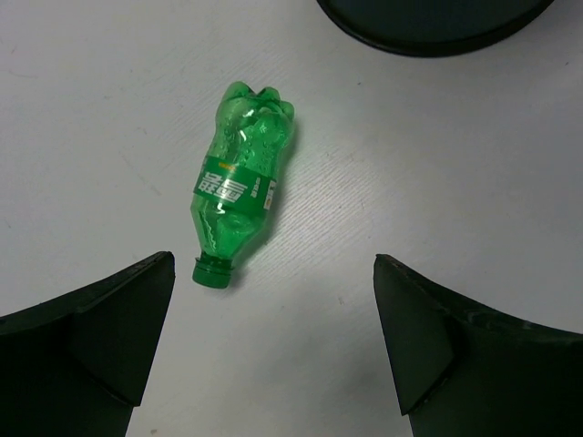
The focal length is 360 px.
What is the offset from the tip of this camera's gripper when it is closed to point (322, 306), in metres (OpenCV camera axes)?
(0.037, 0.053, 0.147)

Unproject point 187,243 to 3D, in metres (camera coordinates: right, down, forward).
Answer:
(-0.088, 0.019, 0.324)

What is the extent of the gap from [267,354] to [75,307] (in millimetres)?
233

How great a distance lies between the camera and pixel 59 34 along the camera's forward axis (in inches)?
14.84

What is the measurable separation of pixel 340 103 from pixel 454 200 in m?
0.127

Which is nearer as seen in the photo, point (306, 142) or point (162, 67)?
point (306, 142)

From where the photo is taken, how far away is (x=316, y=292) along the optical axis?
0.981 feet

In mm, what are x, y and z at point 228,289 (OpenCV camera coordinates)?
(-49, 59, 312)

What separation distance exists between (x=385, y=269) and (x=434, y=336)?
0.044 meters

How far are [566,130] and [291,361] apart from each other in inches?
11.33

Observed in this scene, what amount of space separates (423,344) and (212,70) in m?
0.321

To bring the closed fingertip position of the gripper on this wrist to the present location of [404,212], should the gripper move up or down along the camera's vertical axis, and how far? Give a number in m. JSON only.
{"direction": "up", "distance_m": 0.025}

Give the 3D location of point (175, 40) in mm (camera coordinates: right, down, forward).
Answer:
(-108, -180, 351)

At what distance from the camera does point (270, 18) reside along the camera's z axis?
336 millimetres

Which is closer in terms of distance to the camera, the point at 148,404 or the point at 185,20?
the point at 148,404

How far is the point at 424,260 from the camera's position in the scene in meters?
0.287

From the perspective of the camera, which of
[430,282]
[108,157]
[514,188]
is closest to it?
[430,282]

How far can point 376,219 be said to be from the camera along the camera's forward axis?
29.7 centimetres

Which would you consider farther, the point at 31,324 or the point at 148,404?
the point at 148,404

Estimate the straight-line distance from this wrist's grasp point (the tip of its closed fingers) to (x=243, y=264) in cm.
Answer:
16.7

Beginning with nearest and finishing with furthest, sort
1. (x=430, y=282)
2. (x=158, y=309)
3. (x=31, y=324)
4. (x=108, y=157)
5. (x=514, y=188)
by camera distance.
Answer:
1. (x=31, y=324)
2. (x=430, y=282)
3. (x=158, y=309)
4. (x=514, y=188)
5. (x=108, y=157)

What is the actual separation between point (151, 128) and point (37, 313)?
29.2cm

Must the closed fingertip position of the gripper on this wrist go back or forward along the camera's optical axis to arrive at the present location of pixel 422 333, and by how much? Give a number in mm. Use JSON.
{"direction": "back", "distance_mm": 55}

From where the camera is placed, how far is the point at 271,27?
334 millimetres

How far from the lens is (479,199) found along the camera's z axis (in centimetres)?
28.5

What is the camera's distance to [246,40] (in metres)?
0.337

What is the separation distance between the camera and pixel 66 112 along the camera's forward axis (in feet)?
1.193
